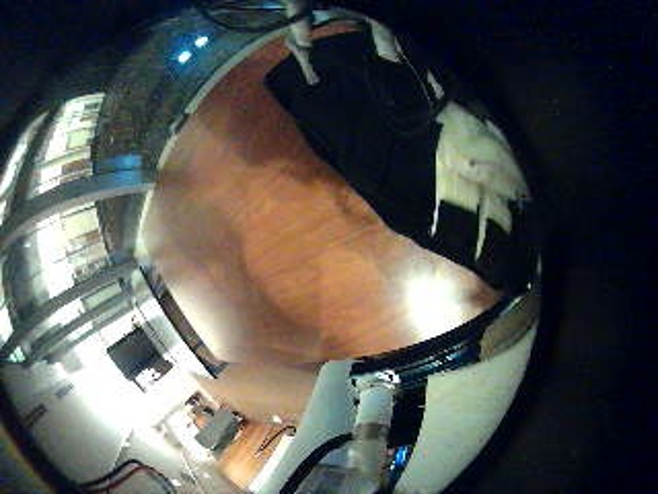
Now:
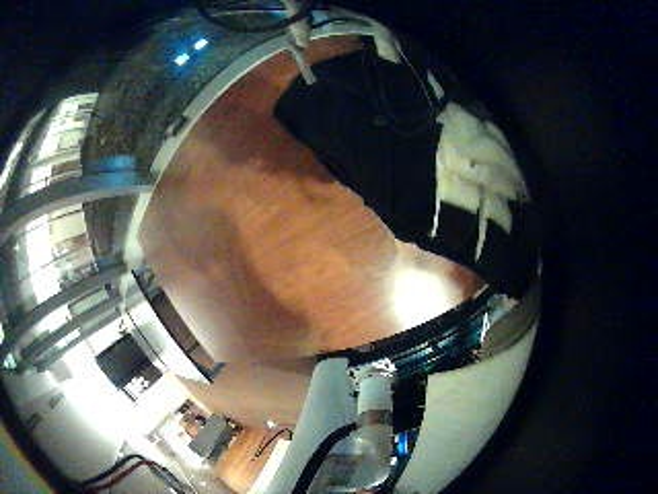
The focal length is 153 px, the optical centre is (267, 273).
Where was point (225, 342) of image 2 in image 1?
[227, 342]
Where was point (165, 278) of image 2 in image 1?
[171, 275]
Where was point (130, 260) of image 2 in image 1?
[139, 257]
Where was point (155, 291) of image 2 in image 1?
[162, 288]
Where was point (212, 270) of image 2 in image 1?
[215, 269]
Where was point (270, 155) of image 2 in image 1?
[272, 151]
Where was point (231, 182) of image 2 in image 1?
[230, 179]
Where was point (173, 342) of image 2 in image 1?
[180, 339]
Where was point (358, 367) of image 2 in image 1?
[361, 376]
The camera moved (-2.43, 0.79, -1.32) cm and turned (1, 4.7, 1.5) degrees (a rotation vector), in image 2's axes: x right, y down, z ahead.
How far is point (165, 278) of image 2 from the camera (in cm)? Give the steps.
In image 1: (171, 275)
Lens distortion: too large to triangulate
Depth by eye ≈ 48.0 cm
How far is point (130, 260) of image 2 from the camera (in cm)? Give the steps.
In image 1: (139, 257)
Lens distortion: too large to triangulate
Depth by eye ≈ 126.4 cm
